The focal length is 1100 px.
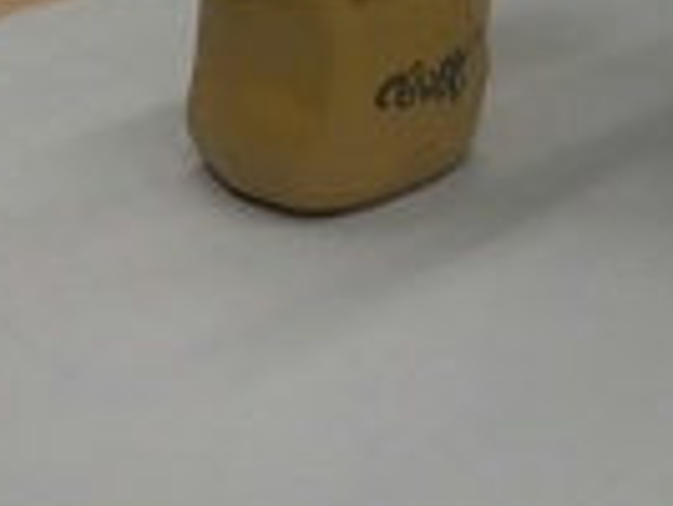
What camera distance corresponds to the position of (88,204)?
0.992 feet

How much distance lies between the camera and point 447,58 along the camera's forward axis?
296 millimetres

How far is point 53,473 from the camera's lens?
0.677 ft

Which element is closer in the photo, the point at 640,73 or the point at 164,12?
the point at 640,73

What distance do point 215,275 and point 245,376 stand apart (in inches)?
1.69

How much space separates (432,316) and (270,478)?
68 mm

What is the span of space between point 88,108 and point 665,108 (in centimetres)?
18.3

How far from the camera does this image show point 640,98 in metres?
0.373

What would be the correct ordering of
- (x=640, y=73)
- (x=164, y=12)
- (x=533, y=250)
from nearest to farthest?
(x=533, y=250), (x=640, y=73), (x=164, y=12)

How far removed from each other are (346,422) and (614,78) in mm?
209

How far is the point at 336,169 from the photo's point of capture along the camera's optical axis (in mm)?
290

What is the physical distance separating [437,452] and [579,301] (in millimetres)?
69

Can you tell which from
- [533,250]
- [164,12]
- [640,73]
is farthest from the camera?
[164,12]

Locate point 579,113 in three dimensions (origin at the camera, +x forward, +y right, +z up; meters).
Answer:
(0.362, 0.074, 0.042)

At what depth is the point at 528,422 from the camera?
8.93 inches

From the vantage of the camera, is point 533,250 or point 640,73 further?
point 640,73

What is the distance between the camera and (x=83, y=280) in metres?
0.269

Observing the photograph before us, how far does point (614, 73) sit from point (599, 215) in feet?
0.338

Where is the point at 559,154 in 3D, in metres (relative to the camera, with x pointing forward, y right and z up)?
(0.337, 0.063, 0.028)

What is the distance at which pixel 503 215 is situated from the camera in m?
0.304

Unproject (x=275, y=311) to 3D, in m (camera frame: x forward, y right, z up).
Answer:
(0.260, -0.015, -0.014)

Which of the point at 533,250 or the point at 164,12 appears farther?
the point at 164,12

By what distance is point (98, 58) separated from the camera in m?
0.402
